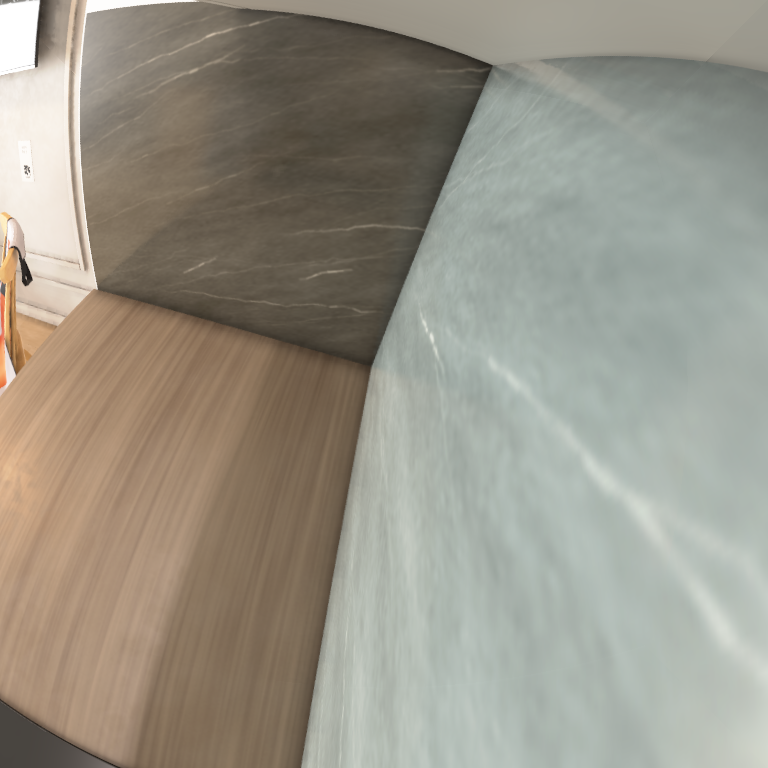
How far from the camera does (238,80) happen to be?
0.365 metres

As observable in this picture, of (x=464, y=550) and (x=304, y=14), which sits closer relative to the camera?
(x=464, y=550)

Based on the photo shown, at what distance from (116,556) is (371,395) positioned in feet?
1.397

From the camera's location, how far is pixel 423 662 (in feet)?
0.425

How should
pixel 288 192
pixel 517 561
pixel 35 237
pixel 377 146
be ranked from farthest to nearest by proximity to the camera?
pixel 35 237, pixel 288 192, pixel 377 146, pixel 517 561

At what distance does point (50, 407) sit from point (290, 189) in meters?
0.498

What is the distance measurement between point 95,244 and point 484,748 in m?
0.830

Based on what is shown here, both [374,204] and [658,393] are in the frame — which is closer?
[658,393]

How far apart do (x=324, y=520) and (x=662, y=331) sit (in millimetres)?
484

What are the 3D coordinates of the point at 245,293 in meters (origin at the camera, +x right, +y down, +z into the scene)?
(-0.235, -0.154, 0.615)

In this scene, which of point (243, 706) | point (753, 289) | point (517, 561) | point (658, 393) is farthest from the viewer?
point (243, 706)

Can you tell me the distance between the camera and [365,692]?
0.180 metres

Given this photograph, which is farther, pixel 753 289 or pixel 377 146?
pixel 377 146

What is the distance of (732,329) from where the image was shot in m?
0.049

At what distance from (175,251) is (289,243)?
0.695 feet

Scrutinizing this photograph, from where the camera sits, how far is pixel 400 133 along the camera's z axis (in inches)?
16.26

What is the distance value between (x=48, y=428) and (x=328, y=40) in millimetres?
653

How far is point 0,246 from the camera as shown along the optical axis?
3.855 ft

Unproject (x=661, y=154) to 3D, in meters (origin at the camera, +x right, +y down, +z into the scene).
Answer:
(0.075, -0.062, 0.072)

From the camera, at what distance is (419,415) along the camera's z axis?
0.263m

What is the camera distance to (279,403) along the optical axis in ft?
1.948

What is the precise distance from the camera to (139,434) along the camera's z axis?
0.479 metres

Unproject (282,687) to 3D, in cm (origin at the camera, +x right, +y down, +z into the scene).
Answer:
(-11.4, 34.1, 33.0)
